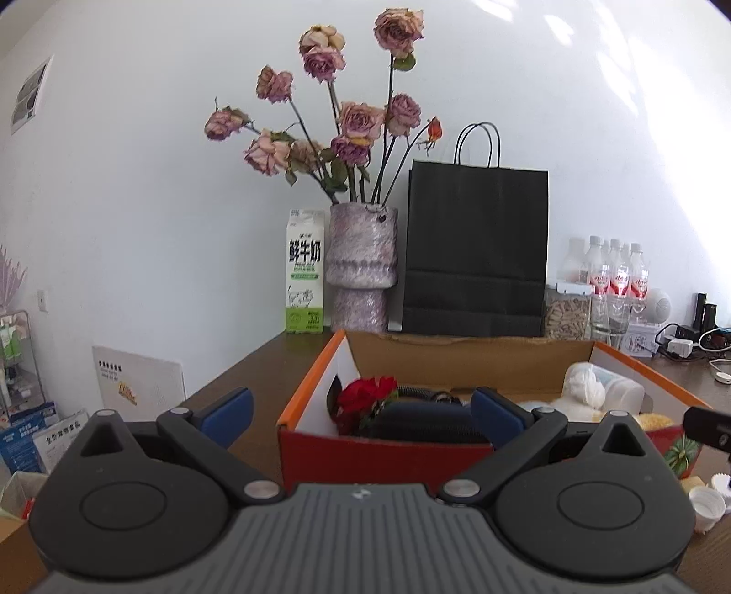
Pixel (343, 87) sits 64.0 cm from the camera.
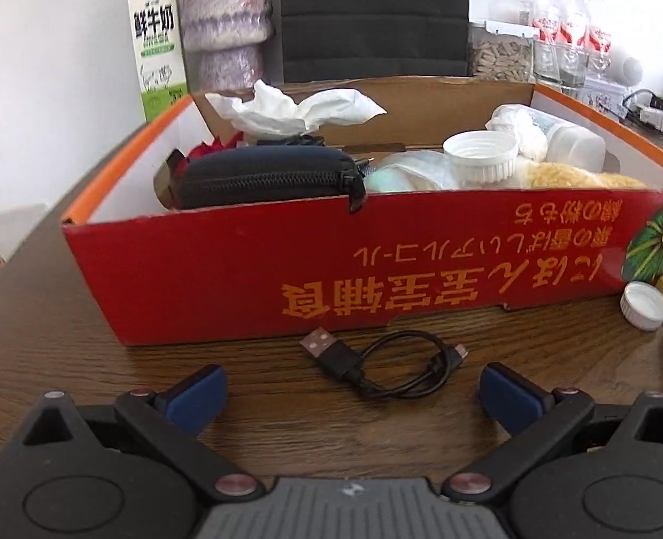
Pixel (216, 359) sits 17.1 cm from the camera.
